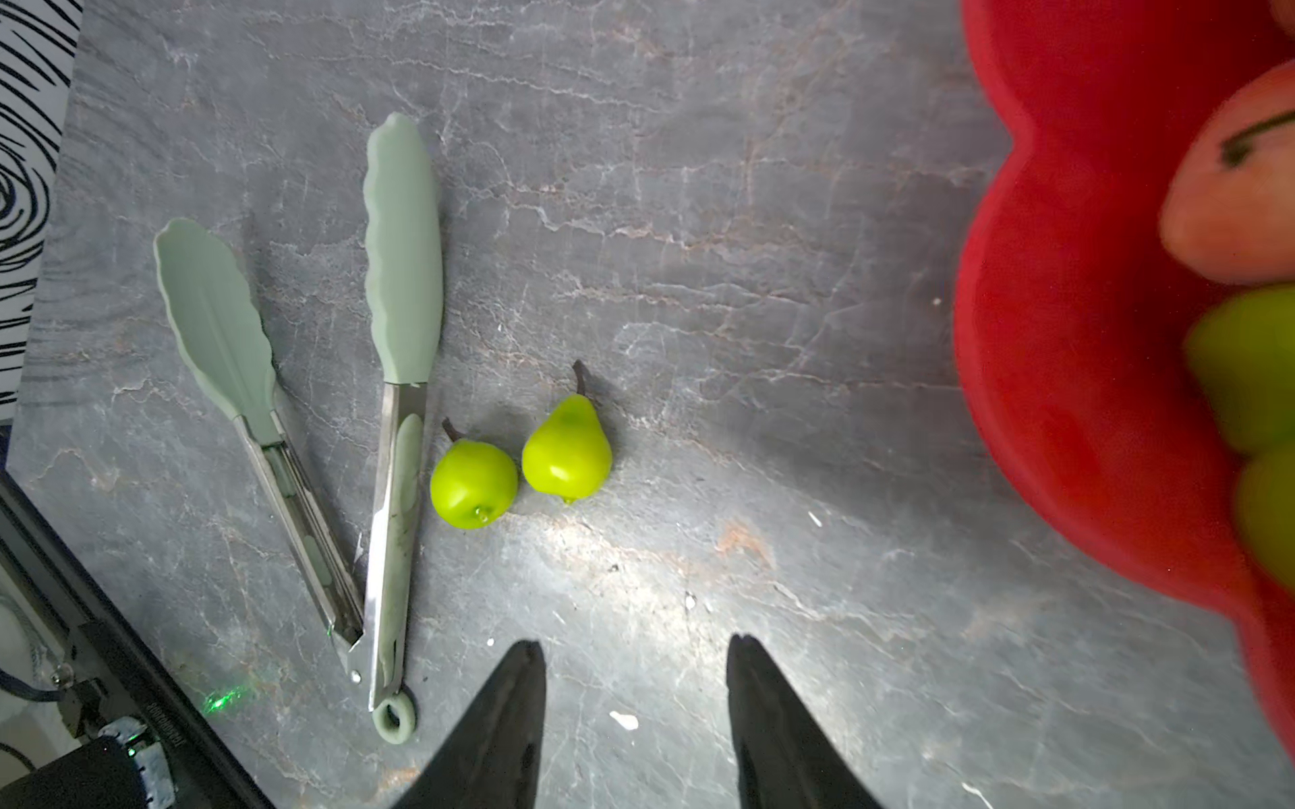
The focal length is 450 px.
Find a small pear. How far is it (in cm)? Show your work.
Pixel: (568, 450)
Endpoints: (546, 418), (612, 458)
Size in the image = √((612 − 546)² + (458 − 418)²) = 77 px
Actual size ≈ 2.6 cm
Distance = focal length × actual size ÷ size in the image = 450 × 2.6 ÷ 77 = 15.2 cm
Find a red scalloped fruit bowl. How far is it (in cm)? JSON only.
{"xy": [1103, 77], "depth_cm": 9.8}
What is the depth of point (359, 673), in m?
0.20
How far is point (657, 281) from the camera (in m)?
0.16
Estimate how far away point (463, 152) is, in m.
0.19
